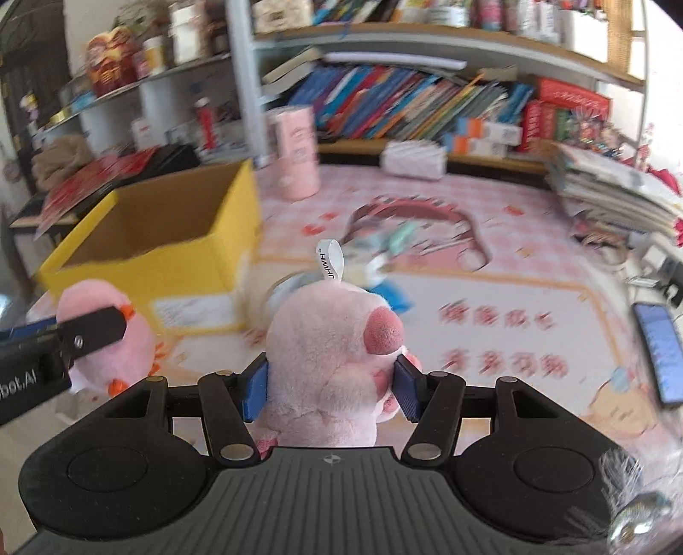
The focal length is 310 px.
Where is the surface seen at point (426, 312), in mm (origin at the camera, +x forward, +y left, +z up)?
(331, -104, -31)

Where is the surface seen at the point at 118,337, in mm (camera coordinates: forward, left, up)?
(150, 119, -31)

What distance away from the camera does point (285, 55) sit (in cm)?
77.0

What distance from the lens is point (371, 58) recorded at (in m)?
0.569

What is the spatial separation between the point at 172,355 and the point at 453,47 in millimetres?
869

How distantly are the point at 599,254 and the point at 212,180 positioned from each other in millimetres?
610

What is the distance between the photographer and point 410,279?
37.5 cm

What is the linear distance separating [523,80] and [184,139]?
40.97 inches

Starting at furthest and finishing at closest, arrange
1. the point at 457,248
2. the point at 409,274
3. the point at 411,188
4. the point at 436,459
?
the point at 411,188 → the point at 457,248 → the point at 409,274 → the point at 436,459

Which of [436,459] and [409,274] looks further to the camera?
[409,274]

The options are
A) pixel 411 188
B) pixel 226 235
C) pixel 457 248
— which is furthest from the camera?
pixel 411 188

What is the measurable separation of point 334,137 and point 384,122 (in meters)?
0.127

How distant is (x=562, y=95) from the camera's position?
0.503 metres

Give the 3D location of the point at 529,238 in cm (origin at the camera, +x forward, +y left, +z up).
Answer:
(42.6, -31.3, 7.0)

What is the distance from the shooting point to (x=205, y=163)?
2.747 ft

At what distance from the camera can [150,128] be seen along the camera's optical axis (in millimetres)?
828

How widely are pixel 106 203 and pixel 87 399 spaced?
29.4 cm

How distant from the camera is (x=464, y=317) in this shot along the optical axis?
32.0 cm

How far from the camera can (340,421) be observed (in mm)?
113

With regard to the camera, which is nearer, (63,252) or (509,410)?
(509,410)

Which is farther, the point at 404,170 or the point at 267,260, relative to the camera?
the point at 404,170

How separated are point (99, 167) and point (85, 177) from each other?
61 mm

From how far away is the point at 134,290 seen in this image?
27.8 centimetres
